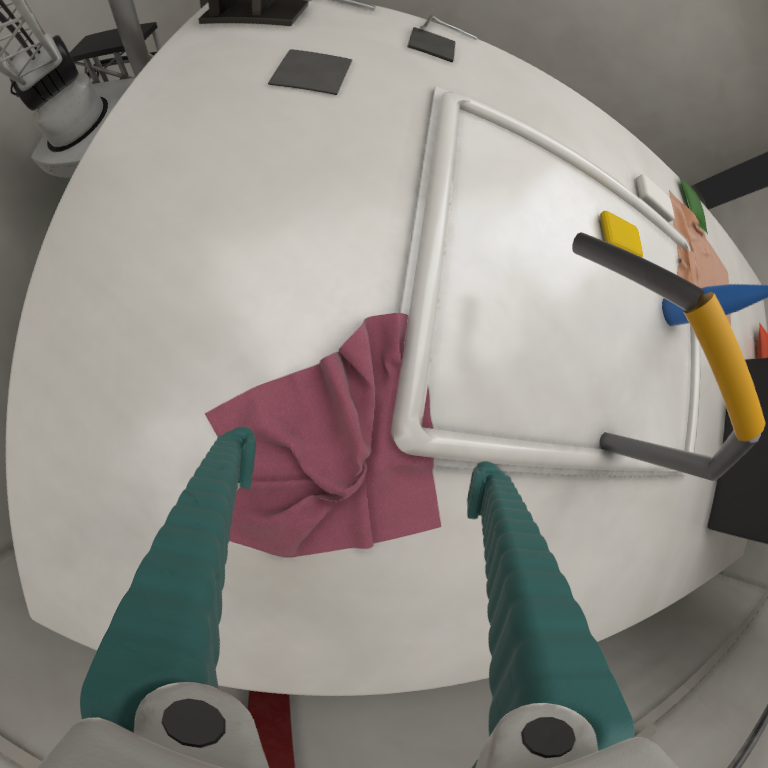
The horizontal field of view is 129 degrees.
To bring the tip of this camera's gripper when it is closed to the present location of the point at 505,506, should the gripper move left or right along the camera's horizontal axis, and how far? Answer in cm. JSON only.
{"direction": "right", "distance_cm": 8.9}

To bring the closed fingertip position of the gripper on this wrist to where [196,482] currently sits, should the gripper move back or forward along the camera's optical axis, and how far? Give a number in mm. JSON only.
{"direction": "back", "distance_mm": 154}

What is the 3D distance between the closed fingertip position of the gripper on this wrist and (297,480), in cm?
13.0

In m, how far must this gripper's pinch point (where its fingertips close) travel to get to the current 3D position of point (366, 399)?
0.124

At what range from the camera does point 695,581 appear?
0.668m

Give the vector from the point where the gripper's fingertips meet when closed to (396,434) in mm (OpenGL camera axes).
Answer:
(33, 18, -108)

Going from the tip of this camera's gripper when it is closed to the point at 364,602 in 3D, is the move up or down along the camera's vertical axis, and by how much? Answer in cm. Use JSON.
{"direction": "down", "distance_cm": 22.3}

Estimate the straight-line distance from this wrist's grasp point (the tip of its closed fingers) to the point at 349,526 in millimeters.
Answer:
151

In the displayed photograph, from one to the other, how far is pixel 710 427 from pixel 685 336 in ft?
1.028

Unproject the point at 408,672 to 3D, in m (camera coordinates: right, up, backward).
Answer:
(0.040, -0.469, -0.417)

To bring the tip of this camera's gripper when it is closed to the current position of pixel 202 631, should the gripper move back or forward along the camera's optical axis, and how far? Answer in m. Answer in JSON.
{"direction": "back", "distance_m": 0.240}

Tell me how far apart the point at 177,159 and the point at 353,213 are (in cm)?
28.1

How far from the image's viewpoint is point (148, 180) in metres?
0.345

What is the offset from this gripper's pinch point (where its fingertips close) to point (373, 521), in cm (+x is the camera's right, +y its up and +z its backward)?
(0.5, -9.7, -12.0)

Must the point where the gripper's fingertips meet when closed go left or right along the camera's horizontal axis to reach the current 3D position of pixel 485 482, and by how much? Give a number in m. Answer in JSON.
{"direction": "right", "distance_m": 0.099}

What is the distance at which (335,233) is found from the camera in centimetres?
41.1

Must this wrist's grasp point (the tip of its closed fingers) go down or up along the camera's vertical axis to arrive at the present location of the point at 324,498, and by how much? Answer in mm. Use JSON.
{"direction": "down", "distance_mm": 54}

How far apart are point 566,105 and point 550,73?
5.876 feet

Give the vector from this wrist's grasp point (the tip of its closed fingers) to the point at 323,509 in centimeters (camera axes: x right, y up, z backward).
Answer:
(-5.2, -6.9, -8.7)

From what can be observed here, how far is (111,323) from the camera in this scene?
0.335 m
